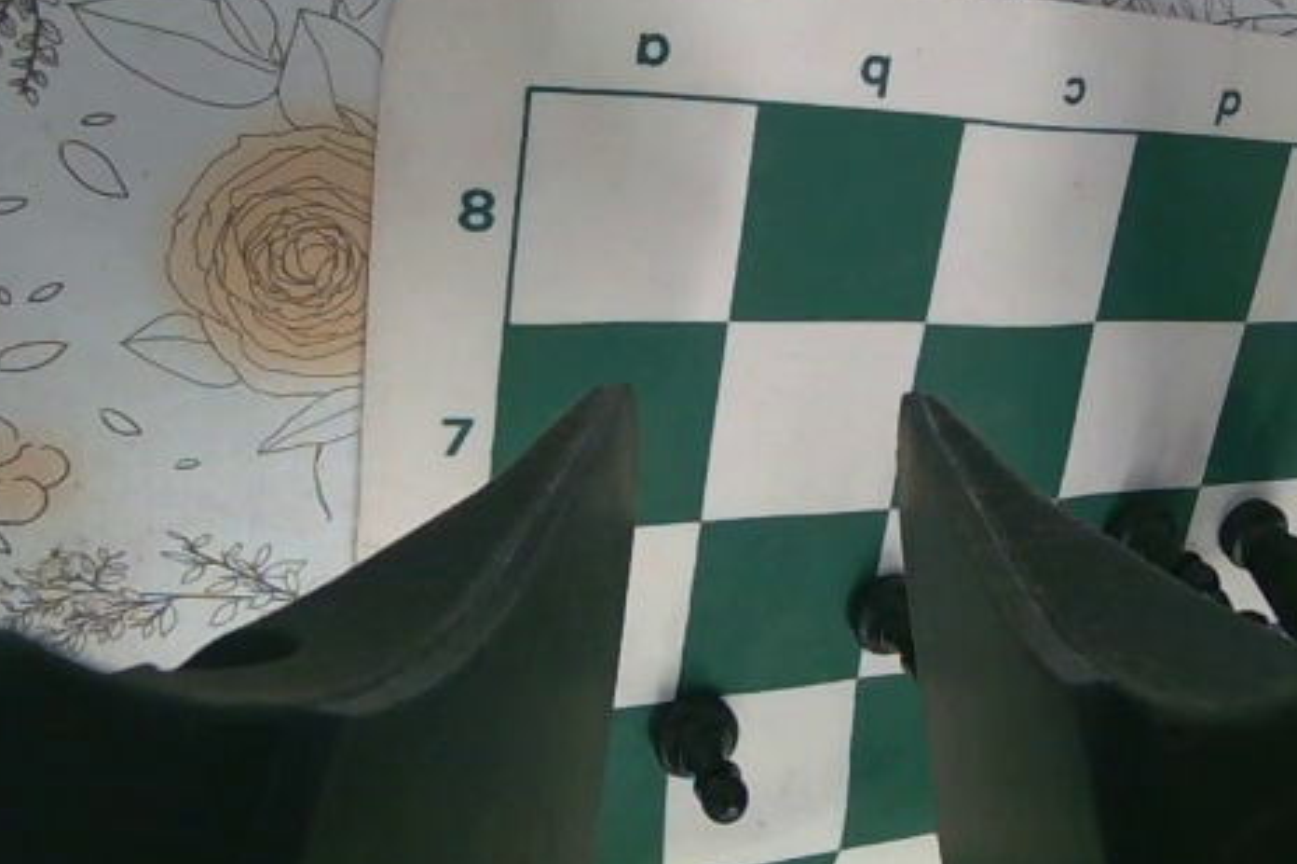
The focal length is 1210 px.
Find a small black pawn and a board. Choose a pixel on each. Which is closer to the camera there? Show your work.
Small black pawn: pixel (697, 731), depth ≈ 21.4 cm
Board: pixel (1256, 264), depth ≈ 23.8 cm
Comparison: 21.4 < 23.8
Answer: small black pawn
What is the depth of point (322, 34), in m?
0.164
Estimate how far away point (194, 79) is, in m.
0.160
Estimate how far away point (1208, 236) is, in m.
0.231
